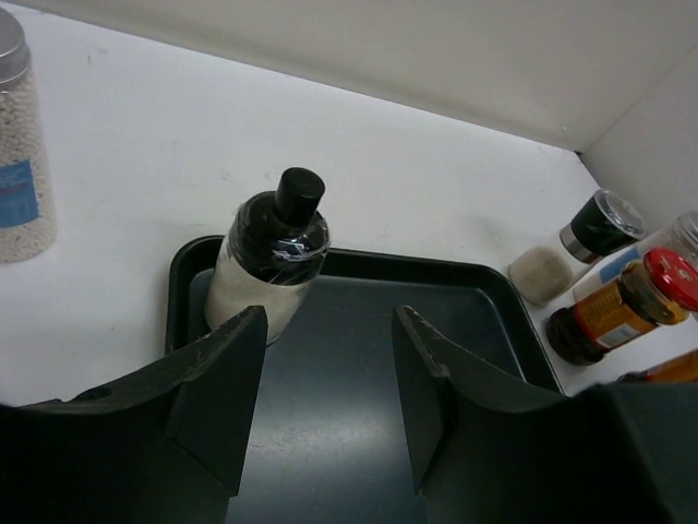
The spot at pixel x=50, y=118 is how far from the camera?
Roughly 36.8cm from the viewpoint.
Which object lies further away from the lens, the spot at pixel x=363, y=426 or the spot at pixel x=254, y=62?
My answer is the spot at pixel x=254, y=62.
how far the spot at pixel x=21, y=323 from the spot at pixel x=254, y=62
I get 42.4cm.
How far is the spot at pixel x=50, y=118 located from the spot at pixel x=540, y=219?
Best guess: 59.1cm.
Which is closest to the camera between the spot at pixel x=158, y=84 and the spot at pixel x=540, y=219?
That's the spot at pixel x=158, y=84.
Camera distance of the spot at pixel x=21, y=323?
26.7cm.
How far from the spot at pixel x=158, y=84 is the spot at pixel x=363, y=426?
My estimate is 40.0cm.
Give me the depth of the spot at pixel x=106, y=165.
Estimated at 36.3cm.
